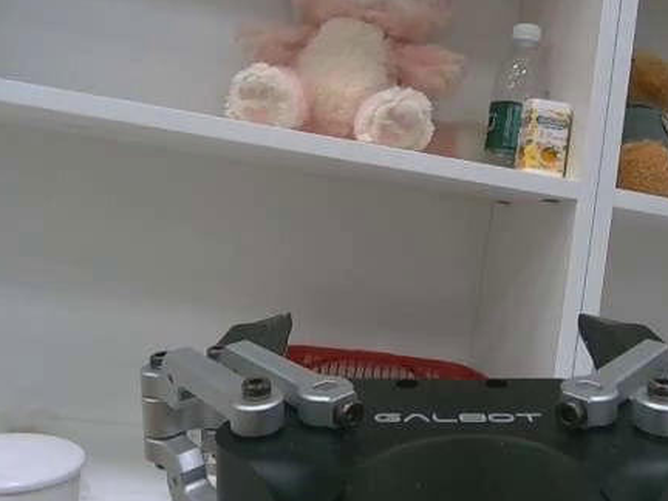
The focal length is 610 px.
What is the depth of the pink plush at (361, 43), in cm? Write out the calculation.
Real span ≈ 21.1 cm
Edge pixels: (273, 27), (462, 62)
Span in pixels = sqrt((462 - 273)^2 + (62 - 27)^2) = 192 px
Depth = focal length * real span / span in pixels = 610 * 21.1 / 192 = 67.0 cm
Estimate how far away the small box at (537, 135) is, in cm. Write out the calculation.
Real span ≈ 4.8 cm
Edge pixels: (520, 133), (568, 140)
Span in pixels = sqrt((568 - 520)^2 + (140 - 133)^2) = 49 px
Depth = focal length * real span / span in pixels = 610 * 4.8 / 49 = 59.8 cm
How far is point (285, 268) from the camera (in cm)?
75.3
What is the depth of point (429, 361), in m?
0.769
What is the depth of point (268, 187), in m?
0.752
